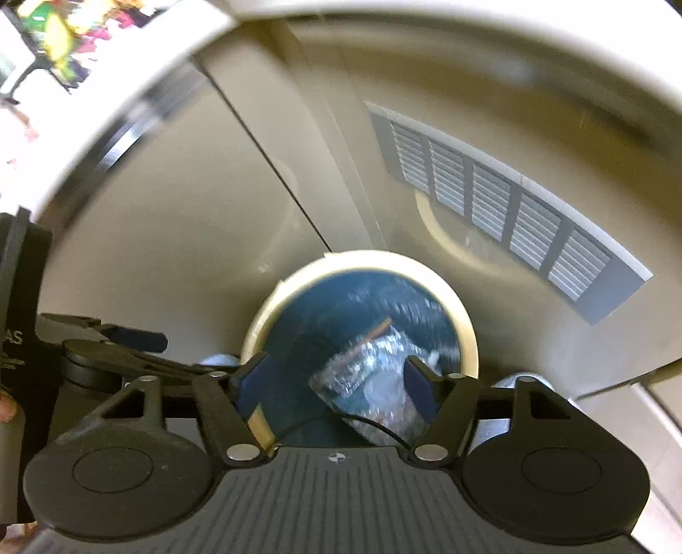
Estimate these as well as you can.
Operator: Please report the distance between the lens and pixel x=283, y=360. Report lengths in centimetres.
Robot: 46.1cm
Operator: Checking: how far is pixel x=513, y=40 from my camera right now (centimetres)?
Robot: 7.9cm
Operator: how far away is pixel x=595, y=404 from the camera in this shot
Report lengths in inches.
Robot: 9.3in
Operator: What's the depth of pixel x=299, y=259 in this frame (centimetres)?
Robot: 45.5cm
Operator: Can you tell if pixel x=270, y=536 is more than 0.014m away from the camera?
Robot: yes
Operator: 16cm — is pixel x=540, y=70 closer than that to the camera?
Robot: yes
